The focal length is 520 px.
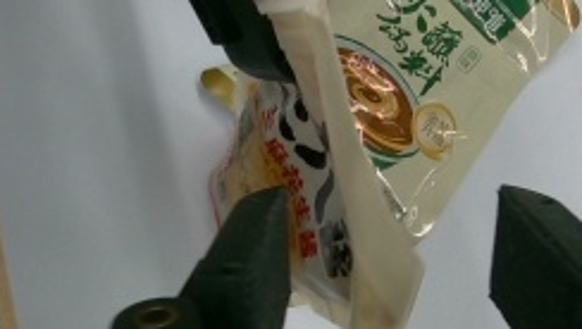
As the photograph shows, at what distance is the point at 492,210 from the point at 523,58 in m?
0.090

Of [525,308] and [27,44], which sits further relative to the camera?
[27,44]

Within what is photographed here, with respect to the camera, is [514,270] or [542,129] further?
[542,129]

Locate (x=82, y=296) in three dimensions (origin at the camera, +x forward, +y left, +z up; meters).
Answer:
(0.216, 0.083, -0.054)

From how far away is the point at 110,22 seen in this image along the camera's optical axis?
0.799 feet

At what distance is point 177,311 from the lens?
71mm

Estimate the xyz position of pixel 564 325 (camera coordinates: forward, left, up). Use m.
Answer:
(0.071, -0.040, -0.024)

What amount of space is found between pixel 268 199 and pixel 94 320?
146 mm

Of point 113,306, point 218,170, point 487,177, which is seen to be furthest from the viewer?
point 487,177

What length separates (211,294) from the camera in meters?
0.074

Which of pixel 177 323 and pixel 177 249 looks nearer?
pixel 177 323

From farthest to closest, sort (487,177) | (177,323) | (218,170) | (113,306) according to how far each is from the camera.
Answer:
(487,177), (218,170), (113,306), (177,323)

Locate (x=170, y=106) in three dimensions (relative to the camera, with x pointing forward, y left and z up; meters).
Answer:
(0.240, 0.053, 0.026)

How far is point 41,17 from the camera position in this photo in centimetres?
23.8

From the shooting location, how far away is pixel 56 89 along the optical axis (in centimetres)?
23.3

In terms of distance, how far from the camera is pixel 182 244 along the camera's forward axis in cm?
22.7

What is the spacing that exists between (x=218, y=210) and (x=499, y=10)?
0.185 metres

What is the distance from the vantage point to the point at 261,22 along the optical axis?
0.110m

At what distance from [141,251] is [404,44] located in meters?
0.159

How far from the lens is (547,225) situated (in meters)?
0.081

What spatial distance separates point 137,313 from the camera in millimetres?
71

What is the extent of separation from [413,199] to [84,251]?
14.5 centimetres

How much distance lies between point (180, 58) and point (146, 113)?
3.0cm
